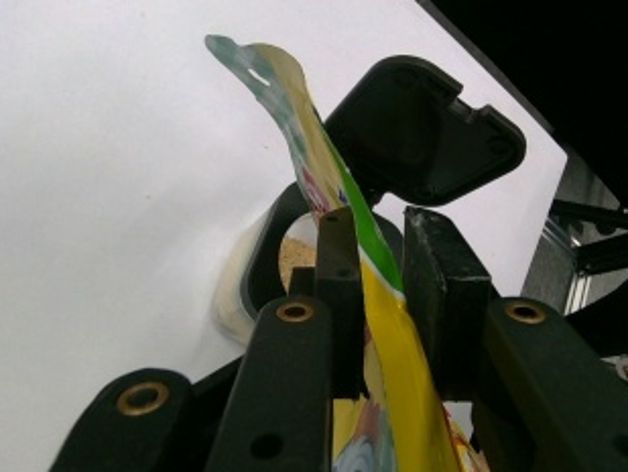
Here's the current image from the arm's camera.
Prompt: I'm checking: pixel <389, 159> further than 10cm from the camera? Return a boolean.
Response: True

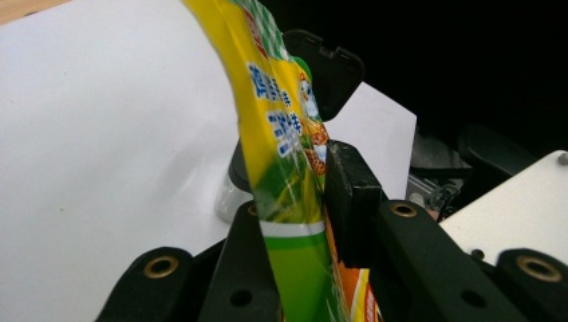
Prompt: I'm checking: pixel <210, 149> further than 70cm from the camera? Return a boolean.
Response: False

